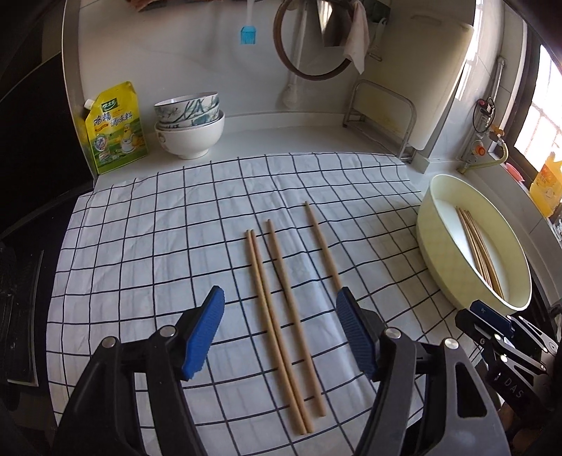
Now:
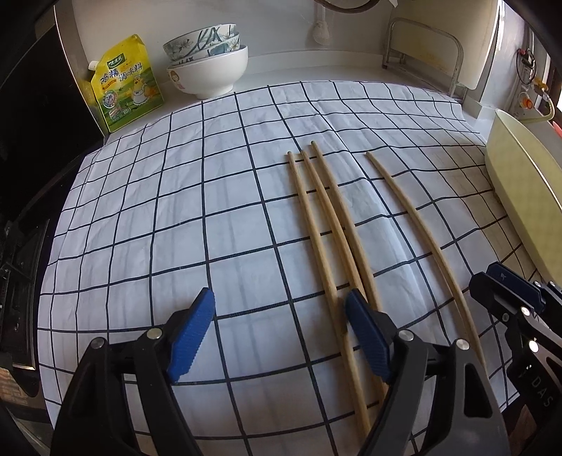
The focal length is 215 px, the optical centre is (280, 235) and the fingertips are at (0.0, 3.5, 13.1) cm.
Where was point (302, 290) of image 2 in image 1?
[256, 329]
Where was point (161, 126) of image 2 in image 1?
[149, 185]
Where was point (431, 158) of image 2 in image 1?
[363, 227]
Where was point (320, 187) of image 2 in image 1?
[270, 259]
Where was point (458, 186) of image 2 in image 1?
[383, 249]
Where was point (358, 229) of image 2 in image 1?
[294, 290]
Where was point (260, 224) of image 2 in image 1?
[229, 285]
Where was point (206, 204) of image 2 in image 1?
[192, 267]
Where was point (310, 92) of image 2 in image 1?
[272, 166]
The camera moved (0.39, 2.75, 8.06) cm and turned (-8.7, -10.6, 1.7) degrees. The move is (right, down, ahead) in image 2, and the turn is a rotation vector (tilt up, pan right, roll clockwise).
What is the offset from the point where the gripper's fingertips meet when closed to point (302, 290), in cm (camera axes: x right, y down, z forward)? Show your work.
In image 1: (256, 329)
Lens distortion: small
Without the rotation = (256, 329) rotated by (8.7, 10.6, -1.7) degrees = (298, 292)
Disparity in x = 298 - 302 = -4 px, too small to triangulate
Depth by eye ≈ 12.5 cm
Right of the camera = (x - centre x) * depth / focal length = (302 - 280) * 12.5 / 215 = 1.3 cm
Down from the camera = (y - centre y) * depth / focal length = (290 - 235) * 12.5 / 215 = 3.2 cm
From the fingertips = (right, down, depth) - fingertips = (1.3, 3.2, 12.5) - (0.0, 3.5, 13.1) = (1.3, -0.3, -0.6) cm
Is that point where the fingertips would close? yes
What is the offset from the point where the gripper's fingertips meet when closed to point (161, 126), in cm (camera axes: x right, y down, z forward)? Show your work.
In image 1: (149, 185)
Lens distortion: too large to triangulate
Depth by eye ≈ 23.3 cm
Right of the camera ≈ -16.2 cm
Down from the camera ≈ -14.8 cm
From the fingertips = (right, down, depth) - fingertips = (-16.2, -14.8, 23.3) - (0.0, 3.5, 13.1) = (-16.2, -18.3, 10.2) cm
Is that point where the fingertips would close? no
